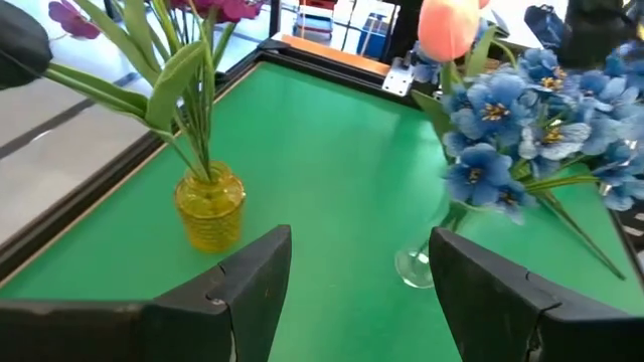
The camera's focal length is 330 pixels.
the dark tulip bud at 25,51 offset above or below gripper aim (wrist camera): up: 0.061 meters
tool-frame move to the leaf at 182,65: left: 0.088 meters, up: 0.056 meters, forward: 0.092 meters
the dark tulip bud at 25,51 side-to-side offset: left: 0.127 meters
